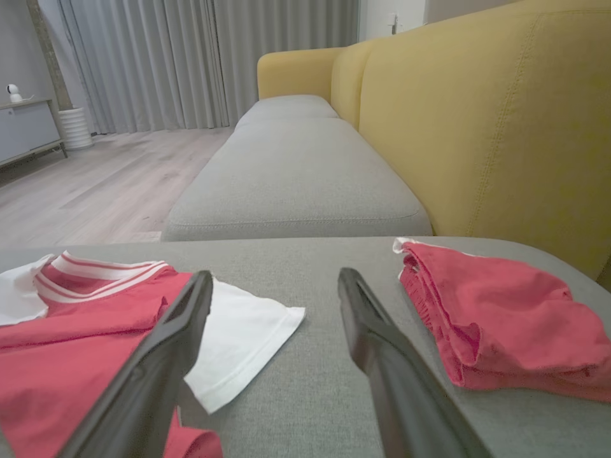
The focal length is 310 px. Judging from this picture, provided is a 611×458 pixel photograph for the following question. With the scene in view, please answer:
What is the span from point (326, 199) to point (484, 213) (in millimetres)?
279

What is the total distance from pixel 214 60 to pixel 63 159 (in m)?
1.809

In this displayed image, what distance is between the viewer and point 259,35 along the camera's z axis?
3271 millimetres

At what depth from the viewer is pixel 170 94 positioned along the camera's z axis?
3.478m

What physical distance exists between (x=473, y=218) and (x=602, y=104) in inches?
9.11

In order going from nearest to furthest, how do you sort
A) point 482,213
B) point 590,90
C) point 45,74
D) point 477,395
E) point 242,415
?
point 242,415 < point 477,395 < point 590,90 < point 482,213 < point 45,74

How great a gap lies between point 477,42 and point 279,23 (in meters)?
3.221

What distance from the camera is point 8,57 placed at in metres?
2.369

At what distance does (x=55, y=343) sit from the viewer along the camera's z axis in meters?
0.230

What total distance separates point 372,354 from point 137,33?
414.2cm

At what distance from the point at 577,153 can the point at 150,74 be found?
3.883 metres

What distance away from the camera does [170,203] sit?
1587 mm

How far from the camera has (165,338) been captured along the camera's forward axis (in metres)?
0.073

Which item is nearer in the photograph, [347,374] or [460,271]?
[347,374]

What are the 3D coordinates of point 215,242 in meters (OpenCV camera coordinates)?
(-0.135, 0.020, 0.458)

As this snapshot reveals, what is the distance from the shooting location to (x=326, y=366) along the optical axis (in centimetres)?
25.0

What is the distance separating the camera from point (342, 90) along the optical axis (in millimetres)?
1964

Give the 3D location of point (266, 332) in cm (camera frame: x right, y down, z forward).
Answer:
(-3.5, 9.3, 27.4)

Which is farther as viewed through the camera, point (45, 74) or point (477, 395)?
point (45, 74)

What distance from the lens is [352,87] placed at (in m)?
1.668

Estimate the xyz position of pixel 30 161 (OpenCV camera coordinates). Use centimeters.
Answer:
(-250.7, -63.3, 261.3)

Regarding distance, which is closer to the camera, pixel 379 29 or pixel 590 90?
pixel 590 90

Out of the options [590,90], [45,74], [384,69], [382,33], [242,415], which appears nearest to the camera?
[242,415]
